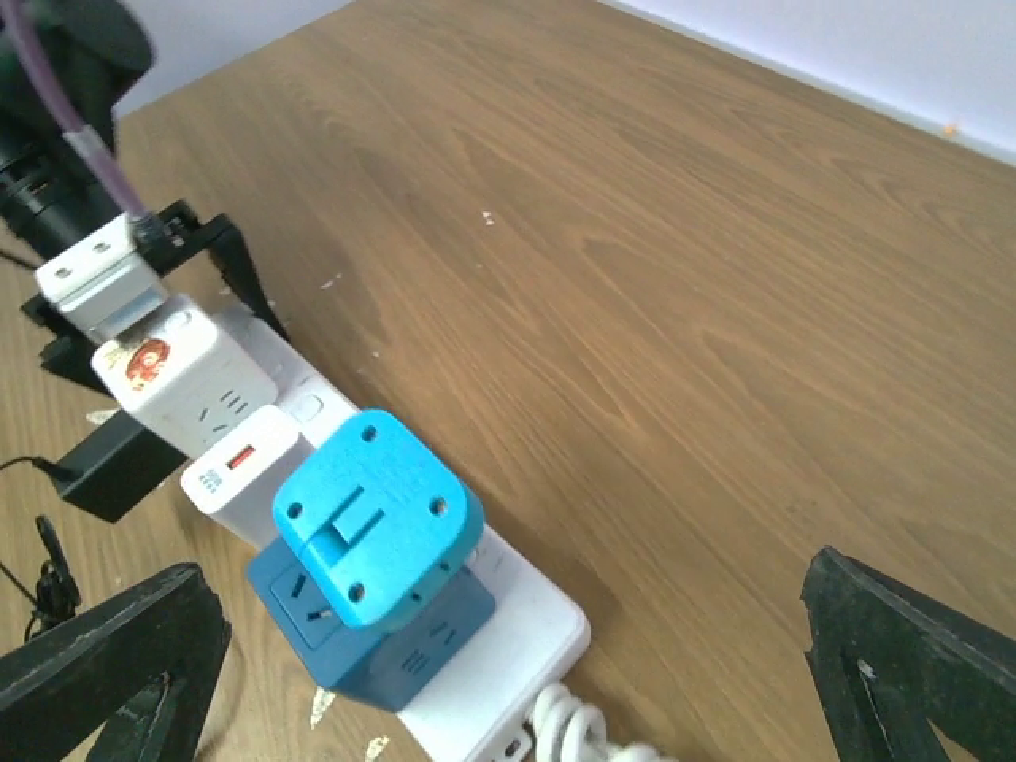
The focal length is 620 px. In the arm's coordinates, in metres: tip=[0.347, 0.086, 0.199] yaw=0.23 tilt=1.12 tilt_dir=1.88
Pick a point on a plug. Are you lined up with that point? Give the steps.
Plug: at (375, 516)
Where the gripper would land, going straight down: (593, 743)
Error right in the image ~ -0.059 m
Error up in the image ~ 0.056 m
Image right, in the arm's axes = (cos(yaw), sin(yaw)) = (cos(0.23), sin(0.23)) = (0.974, 0.228)
Image up, in the arm's axes = (-sin(yaw), cos(yaw)) = (-0.228, 0.974)
Move = error right * image right + error up * image up = -0.059 * (0.974, 0.228) + 0.056 * (-0.228, 0.974) = (-0.070, 0.041) m
Target = tip + move = (0.347, 0.086) + (-0.070, 0.041) = (0.277, 0.127) m
Distance to move = sqrt((-0.070)**2 + 0.041**2) = 0.081 m
Lined up (within 0.02 m)? 0.081 >= 0.02, so no
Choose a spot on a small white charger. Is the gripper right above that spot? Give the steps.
Small white charger: at (234, 480)
Where the gripper would land, going straight down: (593, 743)
Error right in the image ~ -0.136 m
Error up in the image ~ 0.092 m
Image right, in the arm's axes = (cos(yaw), sin(yaw)) = (cos(0.23), sin(0.23)) = (0.974, 0.228)
Image up, in the arm's axes = (-sin(yaw), cos(yaw)) = (-0.228, 0.974)
Move = error right * image right + error up * image up = -0.136 * (0.974, 0.228) + 0.092 * (-0.228, 0.974) = (-0.153, 0.059) m
Target = tip + move = (0.347, 0.086) + (-0.153, 0.059) = (0.194, 0.145) m
Distance to move = sqrt((-0.153)**2 + 0.059**2) = 0.164 m
Lined up (within 0.02 m)? 0.164 >= 0.02, so no
